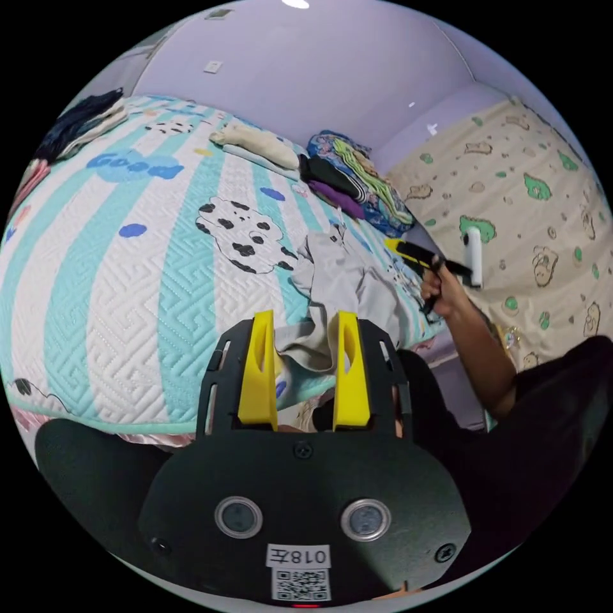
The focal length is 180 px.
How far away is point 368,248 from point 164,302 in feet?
2.98

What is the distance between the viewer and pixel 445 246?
1138 mm

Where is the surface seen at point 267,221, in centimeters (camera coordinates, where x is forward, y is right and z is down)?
(43.8, -11.2, -24.4)

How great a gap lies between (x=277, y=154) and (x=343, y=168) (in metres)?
0.88

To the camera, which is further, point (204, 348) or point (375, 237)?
point (375, 237)

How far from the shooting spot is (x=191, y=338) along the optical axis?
0.718 ft

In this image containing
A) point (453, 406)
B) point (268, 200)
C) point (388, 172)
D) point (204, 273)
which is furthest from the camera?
point (388, 172)

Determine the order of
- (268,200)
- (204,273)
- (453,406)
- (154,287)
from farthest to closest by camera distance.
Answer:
(453,406), (268,200), (204,273), (154,287)

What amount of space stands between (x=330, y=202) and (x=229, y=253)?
78.5cm

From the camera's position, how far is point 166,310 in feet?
0.67

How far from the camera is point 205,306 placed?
0.24 metres

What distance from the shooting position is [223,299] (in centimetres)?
26.4

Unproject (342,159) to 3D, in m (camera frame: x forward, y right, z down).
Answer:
(1.263, 0.305, -1.388)

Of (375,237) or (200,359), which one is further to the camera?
(375,237)

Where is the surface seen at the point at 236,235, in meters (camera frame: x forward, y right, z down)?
(0.346, -0.155, -0.165)

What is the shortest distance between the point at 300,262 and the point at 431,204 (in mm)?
1556

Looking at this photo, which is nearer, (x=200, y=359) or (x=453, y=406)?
(x=200, y=359)

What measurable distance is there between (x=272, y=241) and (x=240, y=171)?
35.3cm

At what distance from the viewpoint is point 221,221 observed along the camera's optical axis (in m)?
0.34

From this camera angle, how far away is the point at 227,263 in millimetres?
299

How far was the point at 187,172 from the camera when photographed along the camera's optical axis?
13.02 inches

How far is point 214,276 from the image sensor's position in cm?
27.0

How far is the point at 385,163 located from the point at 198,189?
2123 millimetres
